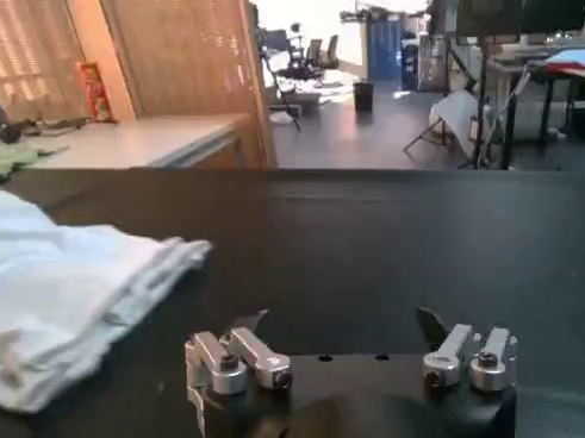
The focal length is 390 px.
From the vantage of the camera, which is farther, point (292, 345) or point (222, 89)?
point (222, 89)

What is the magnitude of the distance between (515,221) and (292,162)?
3231 millimetres

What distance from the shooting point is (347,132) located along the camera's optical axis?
173.80 inches

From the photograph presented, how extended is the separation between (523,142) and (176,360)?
12.436ft

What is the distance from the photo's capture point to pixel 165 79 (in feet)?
5.419

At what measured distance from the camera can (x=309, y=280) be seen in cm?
40.9

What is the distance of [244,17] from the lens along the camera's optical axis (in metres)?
1.110

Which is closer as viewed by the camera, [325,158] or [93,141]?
[93,141]

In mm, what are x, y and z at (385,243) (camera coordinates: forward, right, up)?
(458, 112, -29)

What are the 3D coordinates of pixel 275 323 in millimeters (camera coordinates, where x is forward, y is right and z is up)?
(354, -14, -94)

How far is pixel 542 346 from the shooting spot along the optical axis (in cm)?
28.1

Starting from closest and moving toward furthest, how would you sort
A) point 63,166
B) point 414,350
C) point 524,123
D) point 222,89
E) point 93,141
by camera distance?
point 414,350
point 63,166
point 93,141
point 222,89
point 524,123

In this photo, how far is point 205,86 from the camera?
1602 mm

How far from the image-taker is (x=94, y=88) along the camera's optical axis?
5.191ft

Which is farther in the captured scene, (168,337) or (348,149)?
(348,149)

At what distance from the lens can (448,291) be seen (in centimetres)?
35.8

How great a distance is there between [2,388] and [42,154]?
3.301 feet

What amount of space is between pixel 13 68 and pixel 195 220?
194.4 centimetres

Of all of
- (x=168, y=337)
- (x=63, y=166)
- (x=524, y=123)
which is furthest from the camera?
(x=524, y=123)

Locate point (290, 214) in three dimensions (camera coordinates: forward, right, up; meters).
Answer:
(0.567, -0.002, 0.006)

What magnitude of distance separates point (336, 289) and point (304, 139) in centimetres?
400.6

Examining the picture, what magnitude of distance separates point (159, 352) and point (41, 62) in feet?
6.825

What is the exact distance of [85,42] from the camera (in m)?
1.746
